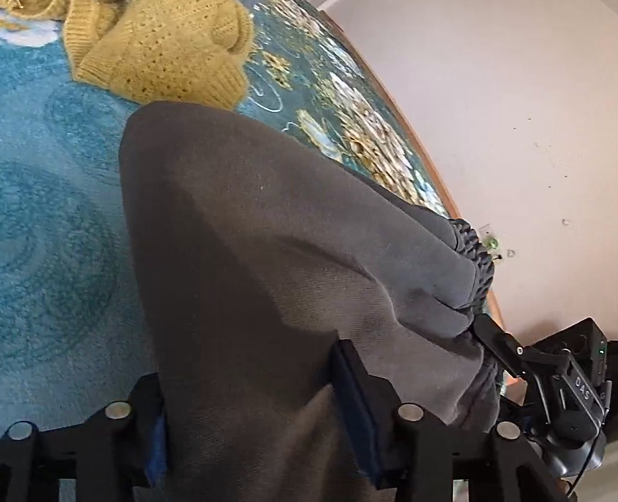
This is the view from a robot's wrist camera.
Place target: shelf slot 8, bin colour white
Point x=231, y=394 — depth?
9.1 centimetres
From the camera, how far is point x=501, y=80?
184.4 centimetres
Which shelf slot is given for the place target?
Slot 8
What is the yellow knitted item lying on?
It is lying on a blue patterned surface with a floral design.
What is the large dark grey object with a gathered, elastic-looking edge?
A piece of grey fabric, possibly clothing
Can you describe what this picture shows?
A black robotic gripper is at a dark grey piece of fabric on a blue floral surface, with a yellow knitted item beyond it and a pale wall to the right.
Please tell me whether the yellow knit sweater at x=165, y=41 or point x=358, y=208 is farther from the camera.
the yellow knit sweater at x=165, y=41
